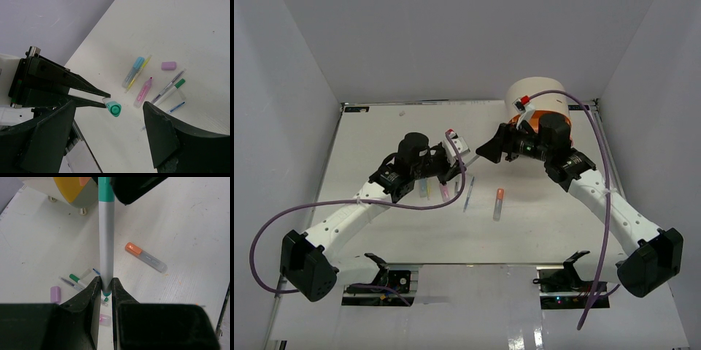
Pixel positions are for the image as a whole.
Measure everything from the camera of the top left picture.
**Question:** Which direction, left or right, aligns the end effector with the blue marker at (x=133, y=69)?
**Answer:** It's right for the blue marker at (x=133, y=69).

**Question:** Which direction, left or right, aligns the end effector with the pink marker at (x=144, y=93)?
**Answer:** It's right for the pink marker at (x=144, y=93).

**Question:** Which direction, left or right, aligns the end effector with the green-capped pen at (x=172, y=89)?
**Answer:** It's right for the green-capped pen at (x=172, y=89).

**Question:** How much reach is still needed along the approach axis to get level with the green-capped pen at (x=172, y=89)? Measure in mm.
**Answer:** I'd say 171 mm.

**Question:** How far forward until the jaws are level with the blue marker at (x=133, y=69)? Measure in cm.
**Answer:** It's 27.9 cm.

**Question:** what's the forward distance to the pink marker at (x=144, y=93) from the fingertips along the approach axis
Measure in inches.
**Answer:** Around 7.3 in forward.

